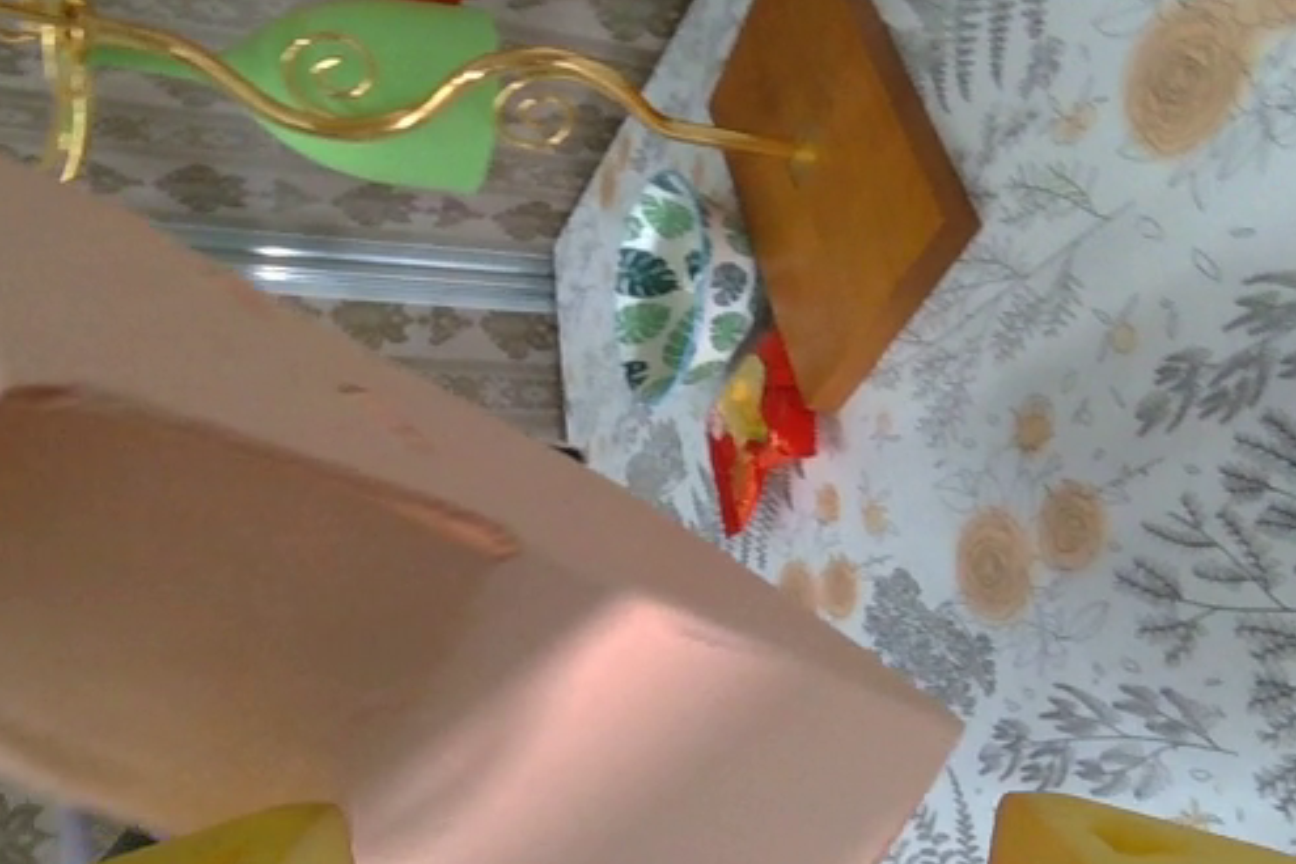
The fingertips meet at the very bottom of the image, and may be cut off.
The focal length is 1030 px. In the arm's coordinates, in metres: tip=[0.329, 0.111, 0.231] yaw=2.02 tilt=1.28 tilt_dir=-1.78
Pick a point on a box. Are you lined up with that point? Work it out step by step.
Box: pixel (166, 561)
Where the gripper would land if lowered straight down: right of the image
Offset right in the image ~ 0.004 m
Offset up in the image ~ 0.025 m
Image right, in the arm's axes = (cos(yaw), sin(yaw)) = (cos(2.02), sin(2.02)) = (-0.434, 0.901)
Image up, in the arm's axes = (-sin(yaw), cos(yaw)) = (-0.901, -0.434)
Move = offset right * image right + offset up * image up = 0.004 * (-0.434, 0.901) + 0.025 * (-0.901, -0.434) = (-0.024, -0.007) m
Goal = tip + move = (0.329, 0.111) + (-0.024, -0.007) = (0.305, 0.104) m
Distance to move = sqrt((-0.024)**2 + (-0.007)**2) = 0.025 m
Lined up (within 0.02 m)? 0.025 >= 0.02, so no
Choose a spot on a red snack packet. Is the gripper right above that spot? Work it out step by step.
Red snack packet: pixel (760, 430)
Where the gripper would land if lowered straight down: right of the image
Offset right in the image ~ -0.342 m
Offset up in the image ~ 0.122 m
Image right, in the arm's axes = (cos(yaw), sin(yaw)) = (cos(2.02), sin(2.02)) = (-0.434, 0.901)
Image up, in the arm's axes = (-sin(yaw), cos(yaw)) = (-0.901, -0.434)
Move = offset right * image right + offset up * image up = -0.342 * (-0.434, 0.901) + 0.122 * (-0.901, -0.434) = (0.039, -0.361) m
Goal = tip + move = (0.329, 0.111) + (0.039, -0.361) = (0.368, -0.250) m
Distance to move = sqrt(0.039**2 + (-0.361)**2) = 0.363 m
Lined up (within 0.02 m)? 0.363 >= 0.02, so no
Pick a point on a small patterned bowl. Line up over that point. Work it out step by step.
Small patterned bowl: pixel (700, 320)
Where the gripper would land if lowered straight down: right of the image
Offset right in the image ~ -0.344 m
Offset up in the image ~ 0.175 m
Image right, in the arm's axes = (cos(yaw), sin(yaw)) = (cos(2.02), sin(2.02)) = (-0.434, 0.901)
Image up, in the arm's axes = (-sin(yaw), cos(yaw)) = (-0.901, -0.434)
Move = offset right * image right + offset up * image up = -0.344 * (-0.434, 0.901) + 0.175 * (-0.901, -0.434) = (-0.008, -0.386) m
Goal = tip + move = (0.329, 0.111) + (-0.008, -0.386) = (0.321, -0.275) m
Distance to move = sqrt((-0.008)**2 + (-0.386)**2) = 0.386 m
Lined up before the move (within 0.02 m)? 0.386 >= 0.02, so no
